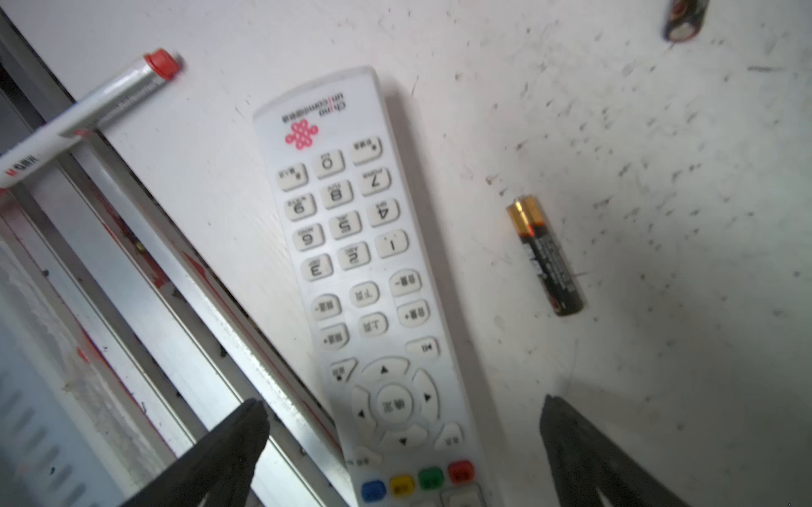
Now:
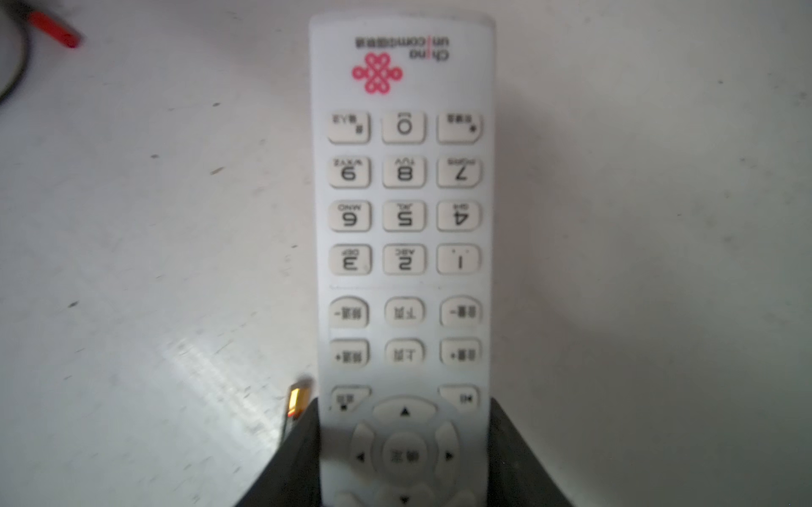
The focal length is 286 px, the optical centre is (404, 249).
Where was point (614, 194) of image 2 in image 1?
out of view
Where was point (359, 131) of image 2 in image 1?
moved
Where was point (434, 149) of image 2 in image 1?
moved
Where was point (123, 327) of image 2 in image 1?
out of view
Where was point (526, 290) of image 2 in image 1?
out of view
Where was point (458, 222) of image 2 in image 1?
moved
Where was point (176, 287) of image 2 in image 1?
out of view
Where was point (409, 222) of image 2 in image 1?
moved
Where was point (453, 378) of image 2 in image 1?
moved
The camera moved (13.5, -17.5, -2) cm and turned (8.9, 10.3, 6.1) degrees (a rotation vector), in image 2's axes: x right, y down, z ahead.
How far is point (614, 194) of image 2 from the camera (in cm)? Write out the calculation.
Same point in image 1: out of view, so can't triangulate
Depth: about 18.6 cm
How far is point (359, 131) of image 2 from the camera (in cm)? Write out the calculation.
Same point in image 1: it moved, so can't triangulate
Depth: about 7.3 cm
